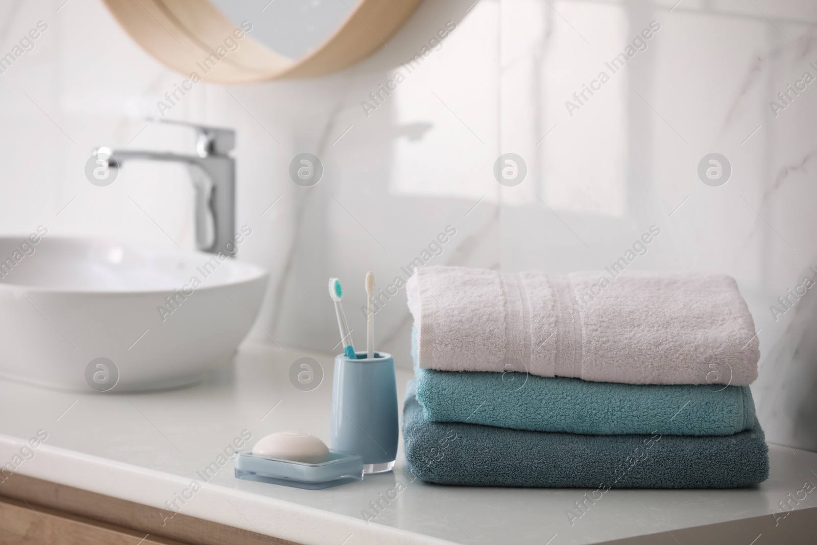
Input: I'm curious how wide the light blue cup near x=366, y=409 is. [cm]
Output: 5.9
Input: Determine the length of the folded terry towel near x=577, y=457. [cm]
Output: 31.4
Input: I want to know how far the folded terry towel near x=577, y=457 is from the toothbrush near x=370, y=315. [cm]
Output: 22.8
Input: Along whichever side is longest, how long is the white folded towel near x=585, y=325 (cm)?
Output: 29.7
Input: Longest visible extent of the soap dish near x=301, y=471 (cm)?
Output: 11.0
